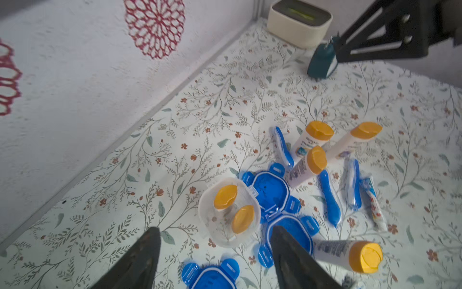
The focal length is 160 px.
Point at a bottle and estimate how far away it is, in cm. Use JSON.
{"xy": [358, 256], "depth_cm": 20.3}
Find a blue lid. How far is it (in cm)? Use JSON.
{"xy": [212, 277], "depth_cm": 28.9}
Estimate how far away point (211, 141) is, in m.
0.412
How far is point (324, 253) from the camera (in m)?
0.265
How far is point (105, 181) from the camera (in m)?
0.382
